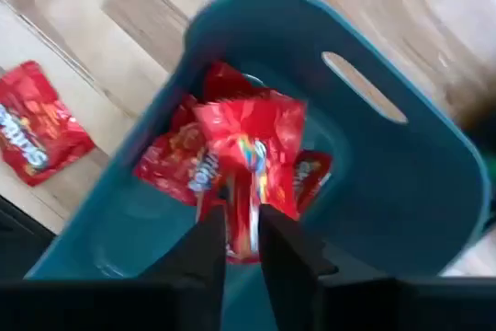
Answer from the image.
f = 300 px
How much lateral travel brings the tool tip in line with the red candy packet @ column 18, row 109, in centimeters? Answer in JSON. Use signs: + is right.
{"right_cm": -17.2}

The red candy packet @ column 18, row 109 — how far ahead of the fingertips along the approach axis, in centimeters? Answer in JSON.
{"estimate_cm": 14.4}

